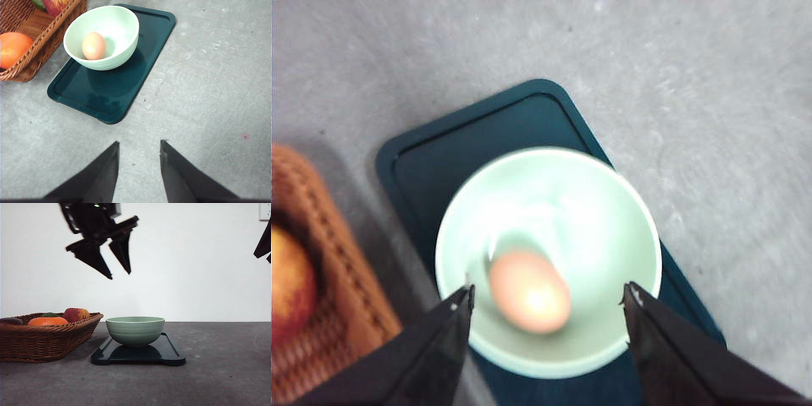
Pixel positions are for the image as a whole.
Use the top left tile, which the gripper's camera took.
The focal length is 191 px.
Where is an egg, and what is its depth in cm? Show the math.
Pixel: (93, 46)
Endpoints: (81, 46), (105, 46)
Size in pixels = 105 − 81 = 24 px
Physical size ≈ 4.3 cm
Depth = focal length × physical size / size in pixels = 191 × 4.3 / 24 = 34.2 cm
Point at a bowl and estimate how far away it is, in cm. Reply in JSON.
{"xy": [114, 29], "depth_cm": 37.6}
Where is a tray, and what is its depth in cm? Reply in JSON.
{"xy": [127, 81], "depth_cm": 34.3}
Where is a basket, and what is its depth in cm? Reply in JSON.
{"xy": [25, 25], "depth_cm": 46.7}
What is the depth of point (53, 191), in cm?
7.1
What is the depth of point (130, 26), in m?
0.351
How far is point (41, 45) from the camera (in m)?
0.348
